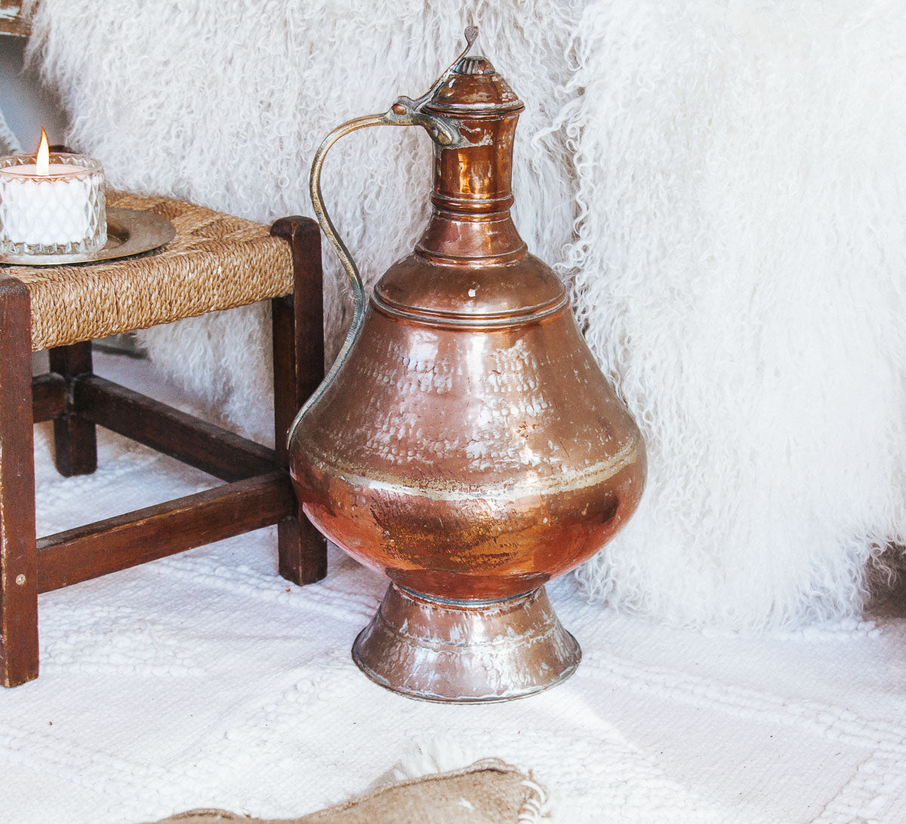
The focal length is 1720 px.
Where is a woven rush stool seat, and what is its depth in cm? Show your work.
Pixel: (159, 276)
Edges: (32, 312), (285, 244)
Apparent span = sqrt((285 - 32)**2 + (312 - 244)**2) = 262 px
True span ~ 20.8 cm
Distance from the camera = focal length * true span / apparent span = 1720 * 20.8 / 262 = 136.5 cm
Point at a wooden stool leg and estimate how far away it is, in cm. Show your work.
Pixel: (298, 383)
Edges: (298, 220), (298, 581)
Apparent span = 581 - 220 = 361 px
True span ~ 31.4 cm
Distance from the camera = focal length * true span / apparent span = 1720 * 31.4 / 361 = 149.6 cm
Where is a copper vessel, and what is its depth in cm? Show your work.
Pixel: (466, 424)
Edges: (466, 34), (471, 700)
Apparent span = sqrt((471 - 466)**2 + (700 - 34)**2) = 666 px
True span ~ 50.2 cm
Distance from the camera = focal length * true span / apparent span = 1720 * 50.2 / 666 = 129.6 cm
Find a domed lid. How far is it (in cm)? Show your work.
Pixel: (474, 91)
Edges: (435, 93), (513, 91)
Apparent span = sqrt((513 - 435)**2 + (93 - 91)**2) = 78 px
True span ~ 5.8 cm
Distance from the camera = focal length * true span / apparent span = 1720 * 5.8 / 78 = 127.9 cm
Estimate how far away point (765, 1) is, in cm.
131.8
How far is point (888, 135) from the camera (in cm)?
132.4
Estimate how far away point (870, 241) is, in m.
1.35
